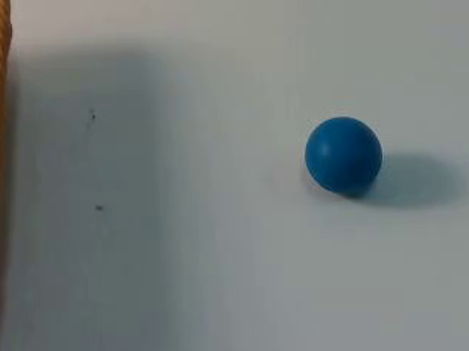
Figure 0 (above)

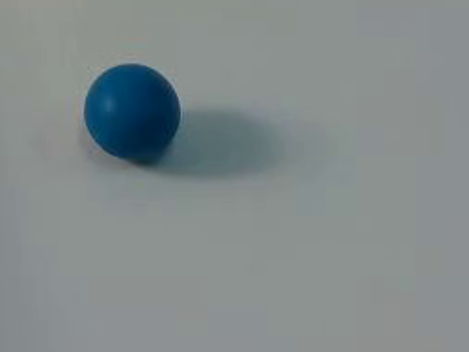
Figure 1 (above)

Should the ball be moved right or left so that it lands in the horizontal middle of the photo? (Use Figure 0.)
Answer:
left
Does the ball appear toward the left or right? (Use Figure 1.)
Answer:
left
